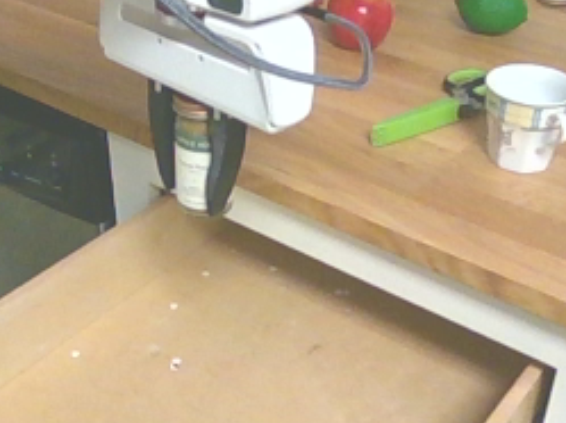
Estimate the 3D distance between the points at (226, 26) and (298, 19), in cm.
4.9
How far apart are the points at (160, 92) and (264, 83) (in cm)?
12.6
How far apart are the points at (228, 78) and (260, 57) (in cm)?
4.2
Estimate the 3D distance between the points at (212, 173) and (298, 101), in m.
0.110
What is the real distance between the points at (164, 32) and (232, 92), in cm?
7.8
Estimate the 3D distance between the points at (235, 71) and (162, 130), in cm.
11.6
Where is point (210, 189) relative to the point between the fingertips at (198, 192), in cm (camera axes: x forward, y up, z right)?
-3.0, 0.2, 1.0
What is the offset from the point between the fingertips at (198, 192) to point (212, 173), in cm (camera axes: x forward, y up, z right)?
-3.9, 1.5, 1.2
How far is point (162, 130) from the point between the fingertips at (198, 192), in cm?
5.8
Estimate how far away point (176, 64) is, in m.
0.654
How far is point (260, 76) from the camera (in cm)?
59.4
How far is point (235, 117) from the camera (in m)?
0.644
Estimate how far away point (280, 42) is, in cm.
57.6
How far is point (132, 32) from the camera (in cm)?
67.8
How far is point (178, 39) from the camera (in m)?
0.643
